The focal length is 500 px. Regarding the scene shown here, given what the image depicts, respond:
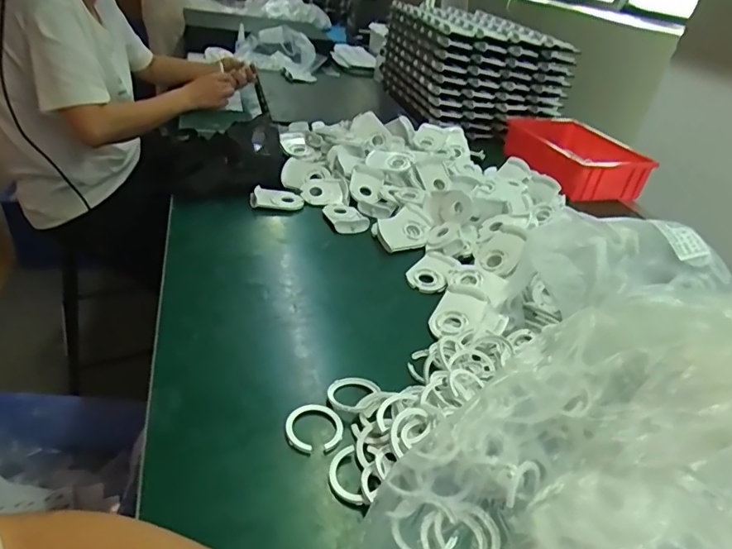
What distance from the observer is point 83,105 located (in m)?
0.948

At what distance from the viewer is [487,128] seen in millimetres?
1329

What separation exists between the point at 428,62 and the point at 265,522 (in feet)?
3.845

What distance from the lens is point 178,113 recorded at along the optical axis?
1.104 m

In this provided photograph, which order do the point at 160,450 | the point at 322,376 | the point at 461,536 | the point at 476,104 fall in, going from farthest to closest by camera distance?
1. the point at 476,104
2. the point at 322,376
3. the point at 160,450
4. the point at 461,536

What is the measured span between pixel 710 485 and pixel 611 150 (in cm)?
113.1

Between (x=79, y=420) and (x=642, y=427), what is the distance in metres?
1.183

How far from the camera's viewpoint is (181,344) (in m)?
0.514

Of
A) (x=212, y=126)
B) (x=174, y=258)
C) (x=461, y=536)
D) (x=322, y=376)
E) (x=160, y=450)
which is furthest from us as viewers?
(x=212, y=126)

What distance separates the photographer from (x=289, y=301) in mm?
618

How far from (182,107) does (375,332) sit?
80.7cm

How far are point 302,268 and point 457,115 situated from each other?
0.788 meters

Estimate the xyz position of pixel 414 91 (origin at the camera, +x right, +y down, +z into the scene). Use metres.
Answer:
(0.135, -0.508, 1.385)

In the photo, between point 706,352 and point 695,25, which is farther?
point 695,25

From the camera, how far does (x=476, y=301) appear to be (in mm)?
622

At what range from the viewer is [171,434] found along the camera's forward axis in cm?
43.3

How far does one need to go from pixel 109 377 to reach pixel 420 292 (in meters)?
1.155

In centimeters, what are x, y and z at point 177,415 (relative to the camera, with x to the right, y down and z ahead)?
(-16.9, 12.6, 44.8)

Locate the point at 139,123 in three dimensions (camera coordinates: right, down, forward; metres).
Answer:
(-0.472, -0.314, 1.042)

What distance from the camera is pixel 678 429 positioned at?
385 millimetres

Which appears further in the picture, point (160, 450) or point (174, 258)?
point (174, 258)

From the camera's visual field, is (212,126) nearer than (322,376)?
No

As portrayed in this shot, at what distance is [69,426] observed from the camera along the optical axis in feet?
3.772
